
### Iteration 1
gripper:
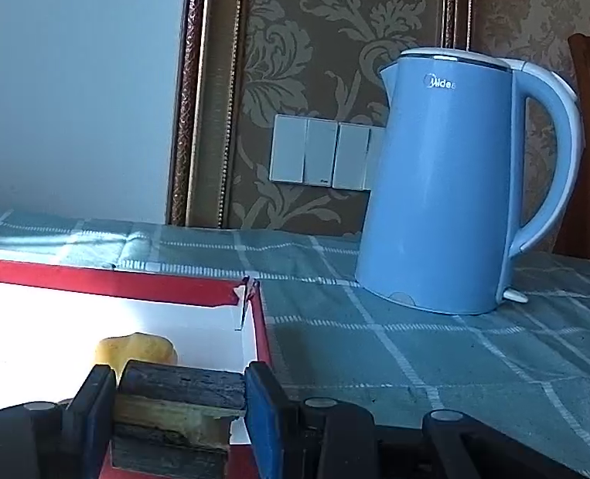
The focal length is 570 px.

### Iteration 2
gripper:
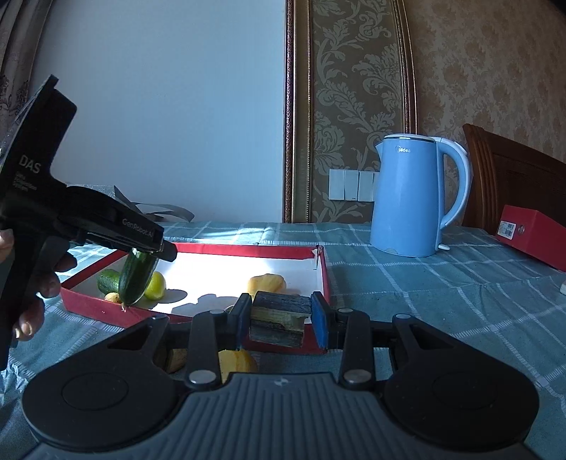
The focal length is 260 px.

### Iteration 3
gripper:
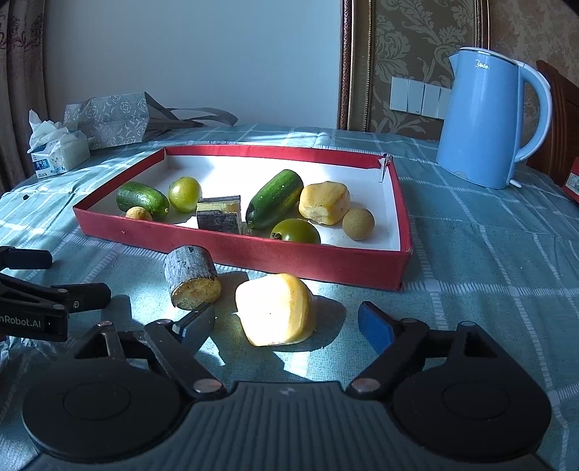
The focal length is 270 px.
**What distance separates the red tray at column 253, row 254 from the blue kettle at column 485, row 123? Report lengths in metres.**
Roughly 0.416 meters

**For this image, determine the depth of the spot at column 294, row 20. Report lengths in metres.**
Roughly 0.541 meters

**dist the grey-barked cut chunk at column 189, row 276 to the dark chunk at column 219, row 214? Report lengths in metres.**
Roughly 0.071 meters

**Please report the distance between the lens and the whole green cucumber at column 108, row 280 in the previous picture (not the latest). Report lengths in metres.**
Roughly 0.266 meters

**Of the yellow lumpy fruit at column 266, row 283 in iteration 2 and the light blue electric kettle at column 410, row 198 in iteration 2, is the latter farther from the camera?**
Yes

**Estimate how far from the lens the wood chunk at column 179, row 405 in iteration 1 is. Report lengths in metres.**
Roughly 0.122 meters

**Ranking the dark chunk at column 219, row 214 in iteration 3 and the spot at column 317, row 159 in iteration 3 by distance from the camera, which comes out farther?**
The spot at column 317, row 159 in iteration 3

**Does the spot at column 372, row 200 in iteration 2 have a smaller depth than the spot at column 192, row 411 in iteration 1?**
No

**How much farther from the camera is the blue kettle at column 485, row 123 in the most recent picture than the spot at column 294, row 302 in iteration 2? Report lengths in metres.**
0.187 meters

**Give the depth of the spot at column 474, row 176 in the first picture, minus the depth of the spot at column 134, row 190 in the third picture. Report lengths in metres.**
0.264 meters

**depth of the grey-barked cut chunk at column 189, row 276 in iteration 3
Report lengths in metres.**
Roughly 0.149 meters

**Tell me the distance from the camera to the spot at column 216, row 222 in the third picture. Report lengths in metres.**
Roughly 0.208 meters

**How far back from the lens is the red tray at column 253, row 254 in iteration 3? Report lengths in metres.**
Roughly 0.184 meters

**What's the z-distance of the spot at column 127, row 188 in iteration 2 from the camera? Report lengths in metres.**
Roughly 0.819 meters

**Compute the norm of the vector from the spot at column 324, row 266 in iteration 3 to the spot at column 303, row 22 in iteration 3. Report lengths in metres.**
Roughly 0.691 meters

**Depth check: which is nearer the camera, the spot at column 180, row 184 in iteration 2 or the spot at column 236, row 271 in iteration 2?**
The spot at column 236, row 271 in iteration 2

